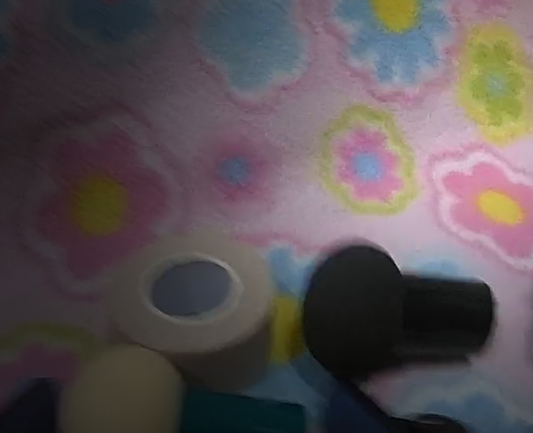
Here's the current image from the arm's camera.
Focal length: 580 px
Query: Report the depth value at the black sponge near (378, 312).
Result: 15.1 centimetres or so.
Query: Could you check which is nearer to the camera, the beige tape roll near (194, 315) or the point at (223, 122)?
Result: That would be the beige tape roll near (194, 315).
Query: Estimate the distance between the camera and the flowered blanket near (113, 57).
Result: It's about 20.6 centimetres away.
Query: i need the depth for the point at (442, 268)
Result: Somewhere near 20.3 centimetres.
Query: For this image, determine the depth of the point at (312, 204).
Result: 22.7 centimetres or so.
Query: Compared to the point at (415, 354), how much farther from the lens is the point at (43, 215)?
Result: 4.1 centimetres behind.
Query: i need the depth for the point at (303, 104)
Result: Depth: 23.4 centimetres.
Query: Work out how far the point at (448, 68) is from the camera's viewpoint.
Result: Its depth is about 25.3 centimetres.
